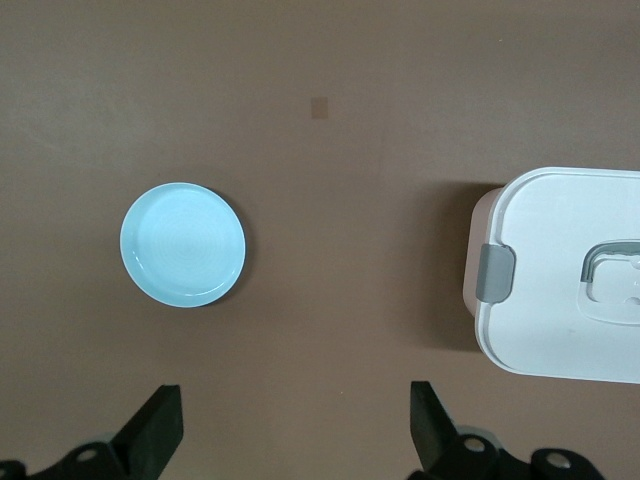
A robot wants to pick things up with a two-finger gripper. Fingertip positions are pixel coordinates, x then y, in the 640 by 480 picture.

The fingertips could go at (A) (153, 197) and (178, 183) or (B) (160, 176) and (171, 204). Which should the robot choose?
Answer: B

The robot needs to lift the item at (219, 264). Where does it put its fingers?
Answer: [[215, 230], [254, 219]]

